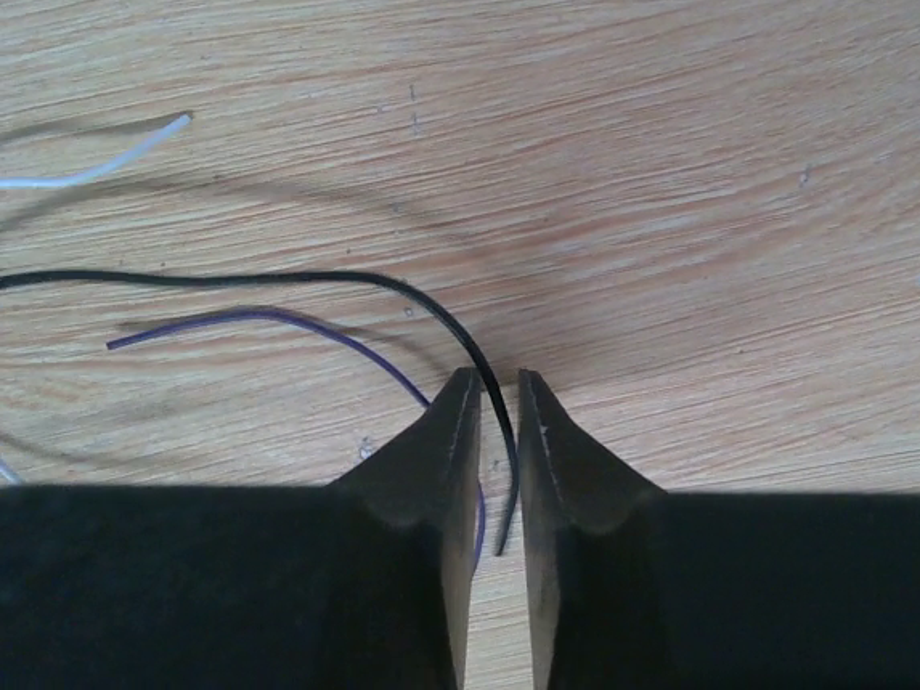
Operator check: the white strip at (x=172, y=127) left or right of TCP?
left
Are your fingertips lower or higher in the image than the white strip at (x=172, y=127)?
lower
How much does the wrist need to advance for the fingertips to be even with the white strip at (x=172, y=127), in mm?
about 33 millimetres
